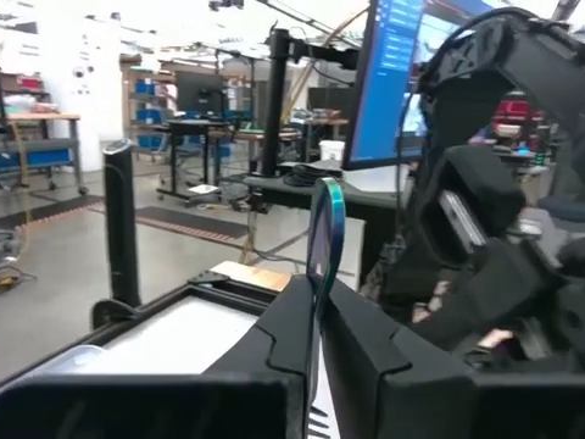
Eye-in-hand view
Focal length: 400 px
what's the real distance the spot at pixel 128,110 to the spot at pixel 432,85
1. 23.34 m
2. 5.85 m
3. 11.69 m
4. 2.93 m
2. 5.85 m
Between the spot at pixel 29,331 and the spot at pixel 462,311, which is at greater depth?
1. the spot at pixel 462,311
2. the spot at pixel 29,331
2. the spot at pixel 29,331
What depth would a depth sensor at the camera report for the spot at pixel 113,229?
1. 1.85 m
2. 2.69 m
1. 1.85 m
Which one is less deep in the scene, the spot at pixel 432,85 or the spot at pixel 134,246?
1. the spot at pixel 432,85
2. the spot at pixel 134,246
1. the spot at pixel 432,85
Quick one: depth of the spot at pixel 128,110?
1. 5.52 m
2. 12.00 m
1. 5.52 m
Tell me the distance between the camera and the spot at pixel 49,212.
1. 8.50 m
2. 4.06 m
2. 4.06 m
